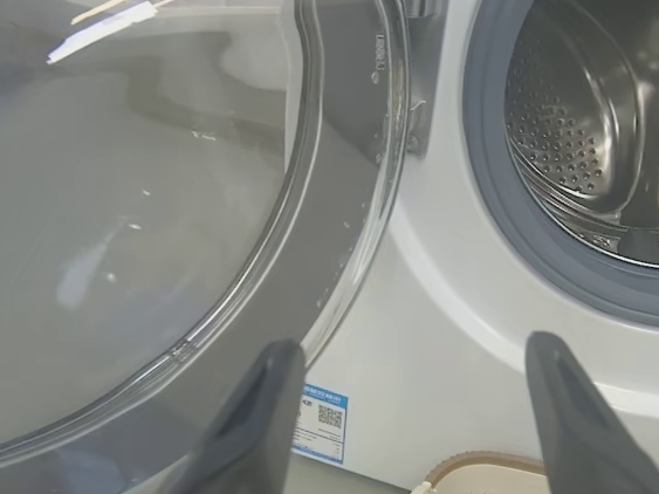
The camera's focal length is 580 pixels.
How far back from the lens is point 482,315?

46.8 cm

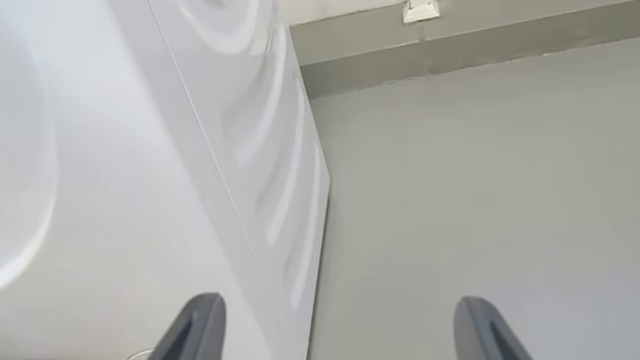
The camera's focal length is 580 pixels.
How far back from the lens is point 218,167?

46.7 cm

